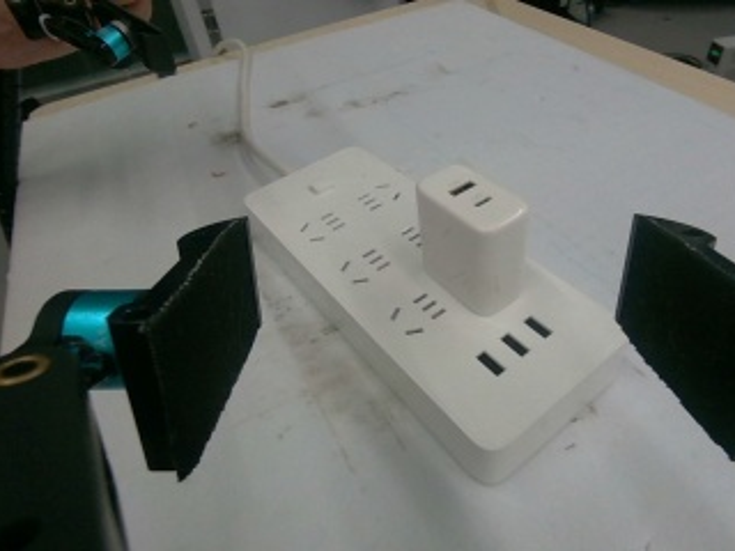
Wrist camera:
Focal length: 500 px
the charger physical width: 0.045 m
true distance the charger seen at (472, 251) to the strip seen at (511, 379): 0.053 m
